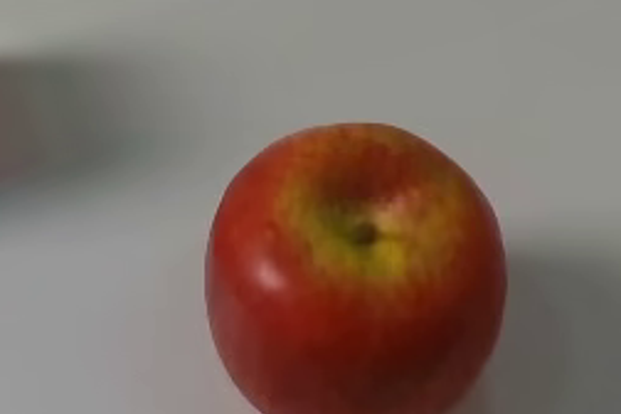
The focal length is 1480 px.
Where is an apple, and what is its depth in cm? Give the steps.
Position in the image: (353, 282)
Opposite edges: (205, 285), (503, 285)
Size in the image = 503 − 205 = 298 px
True size ≈ 7.4 cm
Depth = focal length × true size / size in the image = 1480 × 7.4 / 298 = 36.8 cm
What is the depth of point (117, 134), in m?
0.470
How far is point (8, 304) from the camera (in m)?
0.428
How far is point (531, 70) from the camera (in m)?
0.489
